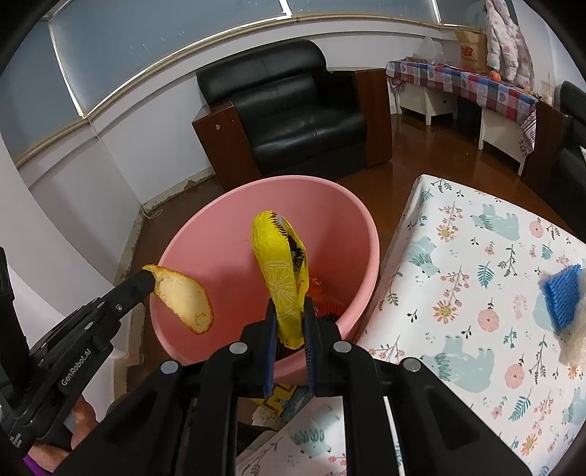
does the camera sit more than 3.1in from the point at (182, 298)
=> yes
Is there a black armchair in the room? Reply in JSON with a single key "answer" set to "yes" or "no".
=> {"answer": "yes"}
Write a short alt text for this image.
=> Gripper holding a yellow wrapper over a pink bin.
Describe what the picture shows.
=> A black gripper holds a crumpled yellow wrapper over a round pink bin beside a table covered in a floral cloth, with a black armchair in the background.
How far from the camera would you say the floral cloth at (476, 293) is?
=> 5.6in
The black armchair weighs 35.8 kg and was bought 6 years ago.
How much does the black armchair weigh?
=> The black armchair weighs 35.8 kg.
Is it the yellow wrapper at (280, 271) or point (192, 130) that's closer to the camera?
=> the yellow wrapper at (280, 271)
